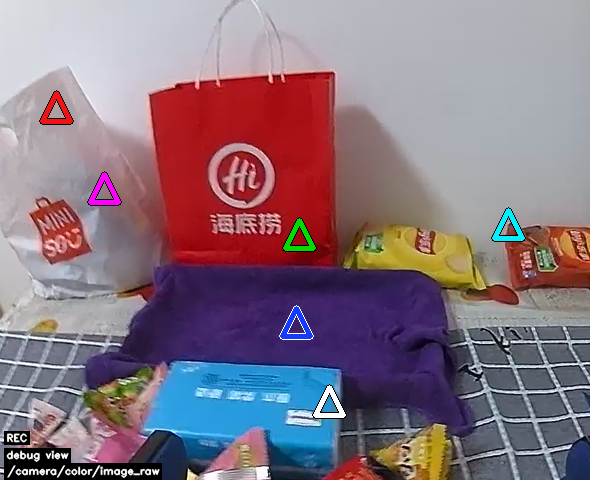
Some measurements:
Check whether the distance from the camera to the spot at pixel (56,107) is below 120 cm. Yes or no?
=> Yes.
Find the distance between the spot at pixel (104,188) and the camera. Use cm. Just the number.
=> 55.7
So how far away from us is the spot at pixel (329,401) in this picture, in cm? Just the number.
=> 33.2
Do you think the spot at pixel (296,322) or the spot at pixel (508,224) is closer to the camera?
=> spot at pixel (296,322)
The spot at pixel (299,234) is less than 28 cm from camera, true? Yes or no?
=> No.
